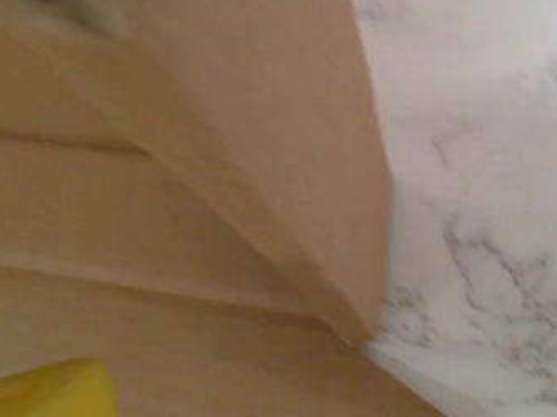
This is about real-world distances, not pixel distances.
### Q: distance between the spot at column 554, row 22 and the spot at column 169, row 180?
roughly 137 mm

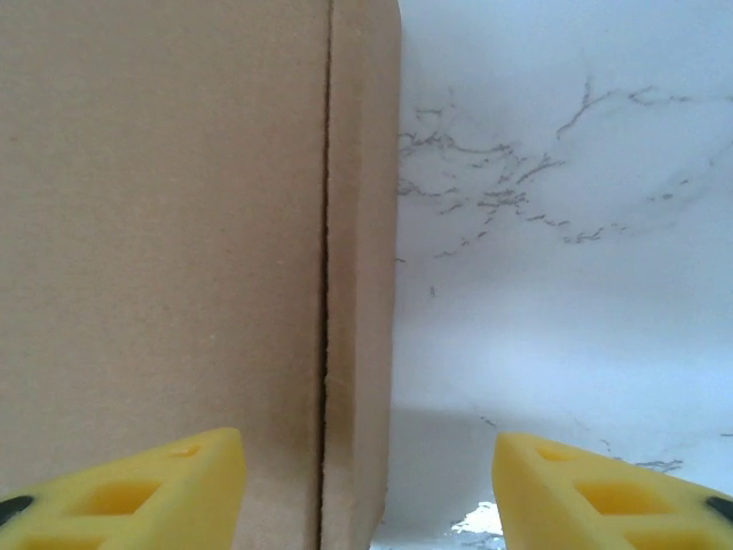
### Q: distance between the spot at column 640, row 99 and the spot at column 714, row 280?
roughly 57 mm

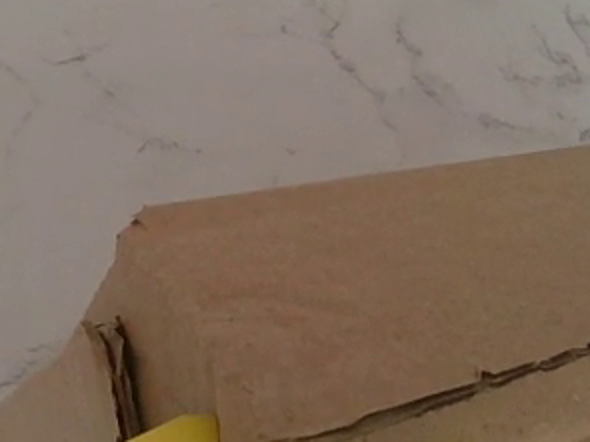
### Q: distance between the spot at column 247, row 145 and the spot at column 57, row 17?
roughly 84 mm

